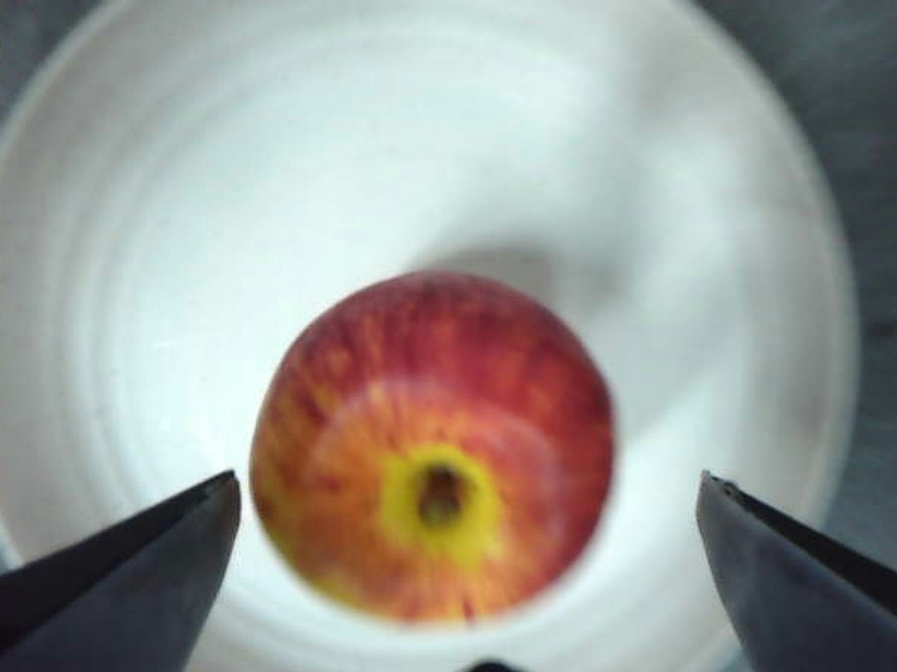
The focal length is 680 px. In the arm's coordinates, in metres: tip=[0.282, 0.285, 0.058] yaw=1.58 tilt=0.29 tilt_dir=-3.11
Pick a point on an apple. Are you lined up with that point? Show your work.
Apple: pixel (435, 445)
Where the gripper would land: (482, 489)
Offset right in the image ~ -0.008 m
Offset up in the image ~ 0.013 m
Image right, in the arm's axes = (cos(yaw), sin(yaw)) = (cos(1.58), sin(1.58)) = (-0.009, 1.000)
Image up, in the arm's axes = (-sin(yaw), cos(yaw)) = (-1.000, -0.009)
Move = offset right * image right + offset up * image up = -0.008 * (-0.009, 1.000) + 0.013 * (-1.000, -0.009) = (-0.013, -0.008) m
Target = tip + move = (0.282, 0.285) + (-0.013, -0.008) = (0.269, 0.277) m
Length of the move = sqrt((-0.013)**2 + (-0.008)**2) = 0.015 m
Lined up (within 0.02 m)? 0.015 < 0.02, so yes
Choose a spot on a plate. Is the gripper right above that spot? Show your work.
Plate: pixel (441, 136)
Where the gripper would land: (482, 489)
Offset right in the image ~ -0.011 m
Offset up in the image ~ 0.078 m
Image right, in the arm's axes = (cos(yaw), sin(yaw)) = (cos(1.58), sin(1.58)) = (-0.009, 1.000)
Image up, in the arm's axes = (-sin(yaw), cos(yaw)) = (-1.000, -0.009)
Move = offset right * image right + offset up * image up = -0.011 * (-0.009, 1.000) + 0.078 * (-1.000, -0.009) = (-0.078, -0.012) m
Target = tip + move = (0.282, 0.285) + (-0.078, -0.012) = (0.204, 0.273) m
Length of the move = sqrt((-0.078)**2 + (-0.012)**2) = 0.079 m
Lined up (within 0.02 m)? 0.079 >= 0.02, so no
